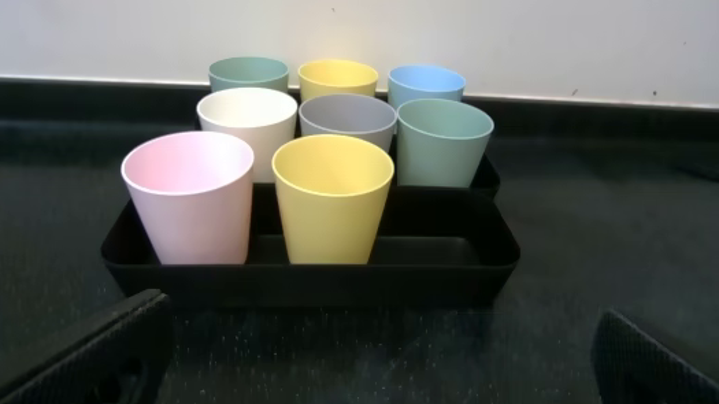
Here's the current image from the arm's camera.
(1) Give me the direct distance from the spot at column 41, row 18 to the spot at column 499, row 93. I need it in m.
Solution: Around 0.484 meters
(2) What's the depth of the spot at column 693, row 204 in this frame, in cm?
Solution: Around 43.3 centimeters
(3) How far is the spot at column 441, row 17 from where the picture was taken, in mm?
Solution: Around 446 millimeters
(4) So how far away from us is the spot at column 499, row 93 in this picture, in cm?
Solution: Around 49.8 centimeters
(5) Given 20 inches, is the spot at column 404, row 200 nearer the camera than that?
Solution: Yep
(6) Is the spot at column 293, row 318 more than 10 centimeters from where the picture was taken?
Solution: Yep
